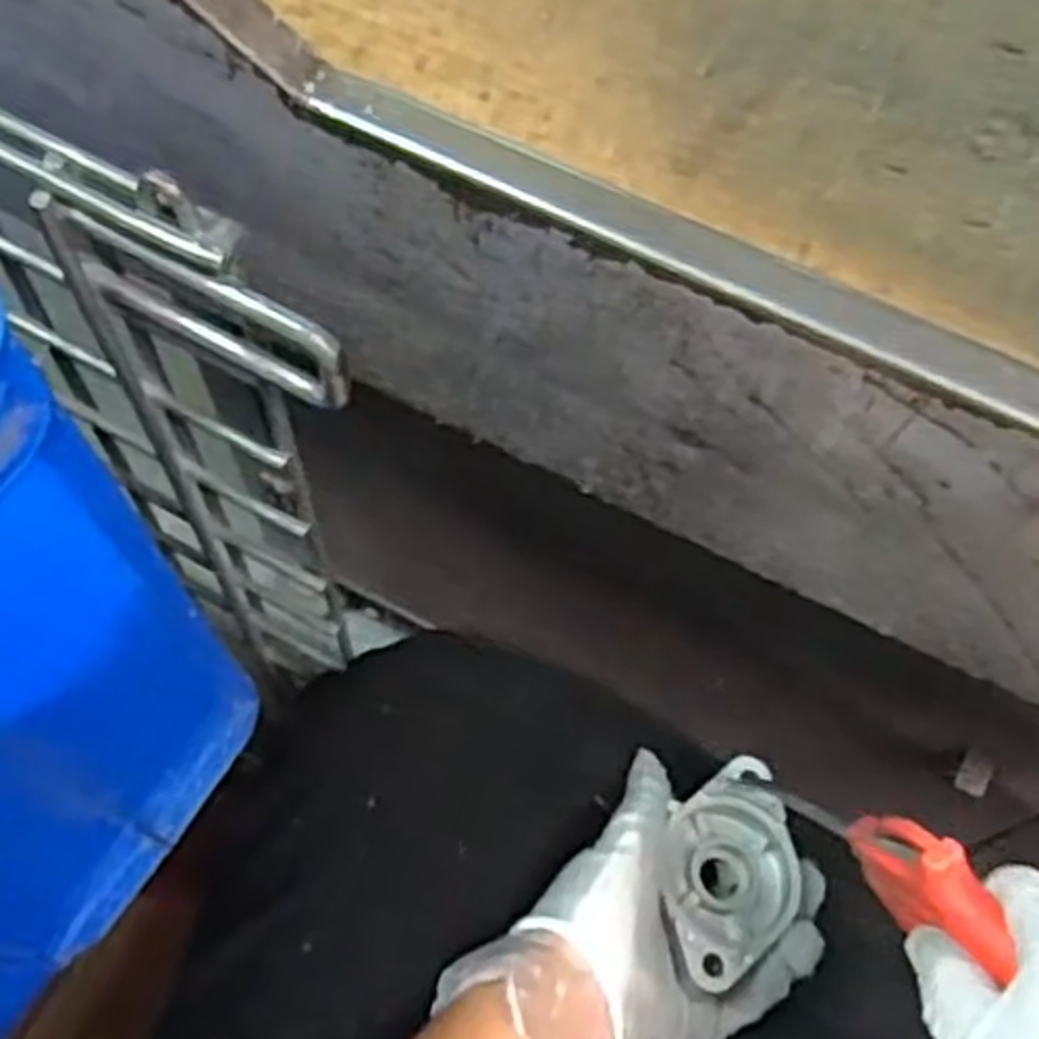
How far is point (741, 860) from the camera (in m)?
0.501
